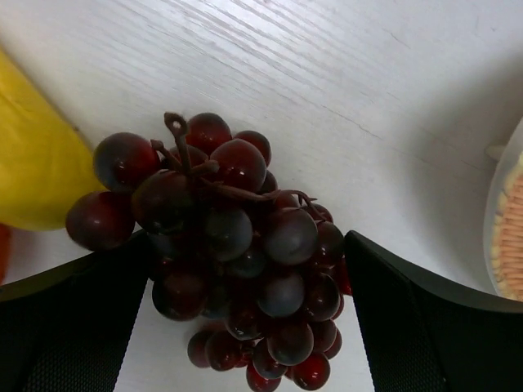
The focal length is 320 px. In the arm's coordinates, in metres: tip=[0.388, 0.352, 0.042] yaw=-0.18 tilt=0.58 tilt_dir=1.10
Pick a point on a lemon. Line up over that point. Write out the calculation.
Lemon: pixel (46, 161)
Going straight down, the gripper lands at: (248, 236)
Error right in the picture ~ -0.076 m
Error up in the picture ~ 0.039 m
Picture right, in the arm's axes = (cos(yaw), sin(yaw)) = (cos(-0.18), sin(-0.18)) = (0.984, -0.179)
Picture up, in the arm's axes = (-sin(yaw), cos(yaw)) = (0.179, 0.984)
Move = error right * picture right + error up * picture up = -0.076 * (0.984, -0.179) + 0.039 * (0.179, 0.984) = (-0.068, 0.052) m
Goal = tip + move = (0.388, 0.352) + (-0.068, 0.052) = (0.320, 0.404) m
Length of the move = sqrt((-0.068)**2 + 0.052**2) = 0.086 m
Already lined up (within 0.02 m)? 0.086 >= 0.02, so no
